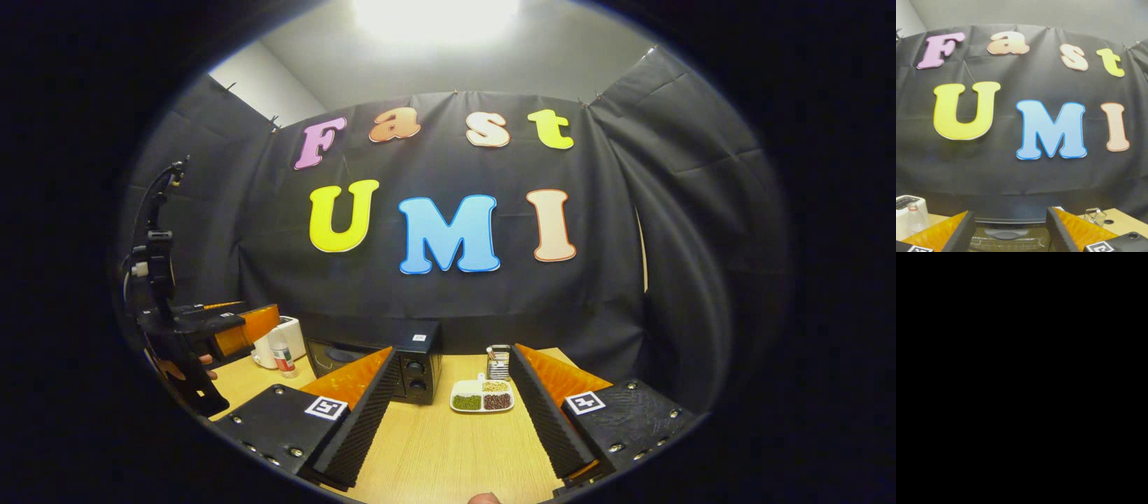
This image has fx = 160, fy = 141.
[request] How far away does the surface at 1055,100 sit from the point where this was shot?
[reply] 83.5 centimeters
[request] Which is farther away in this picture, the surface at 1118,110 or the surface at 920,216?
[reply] the surface at 1118,110
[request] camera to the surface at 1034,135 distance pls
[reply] 76.1 centimeters
